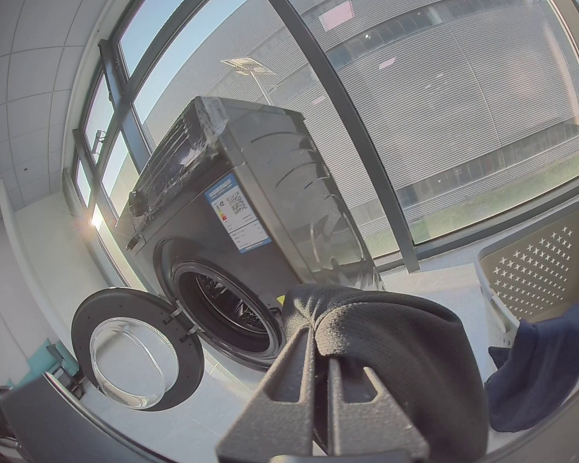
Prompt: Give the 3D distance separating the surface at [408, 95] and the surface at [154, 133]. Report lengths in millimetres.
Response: roughly 1785 millimetres

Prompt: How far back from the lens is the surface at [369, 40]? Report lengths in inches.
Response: roughly 24.7 inches

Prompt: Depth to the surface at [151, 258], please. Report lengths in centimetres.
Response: roughly 50.5 centimetres

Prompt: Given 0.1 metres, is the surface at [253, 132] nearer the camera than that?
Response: nope

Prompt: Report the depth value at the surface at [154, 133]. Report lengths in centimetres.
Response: roughly 137.1 centimetres

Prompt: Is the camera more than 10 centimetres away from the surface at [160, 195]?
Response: yep

